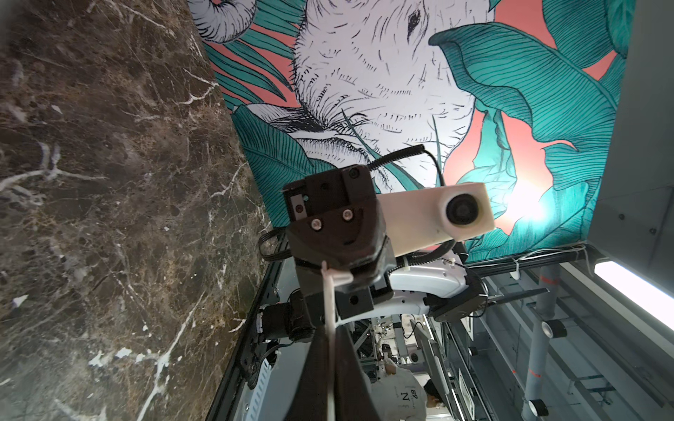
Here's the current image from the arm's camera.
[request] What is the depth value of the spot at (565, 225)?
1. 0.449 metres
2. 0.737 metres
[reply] 2.
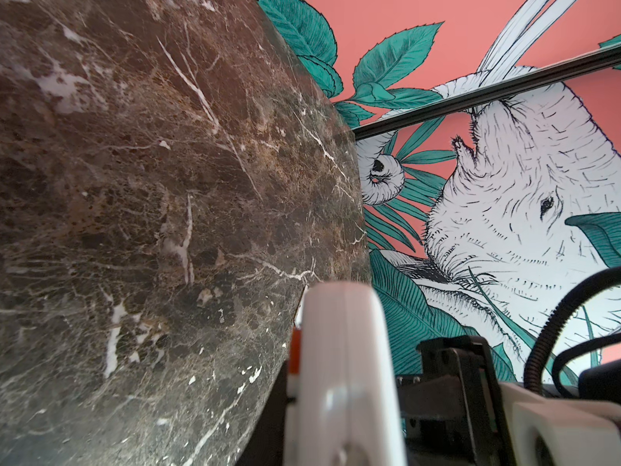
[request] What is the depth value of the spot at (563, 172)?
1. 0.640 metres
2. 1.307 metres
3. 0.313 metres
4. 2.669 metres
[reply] 1.
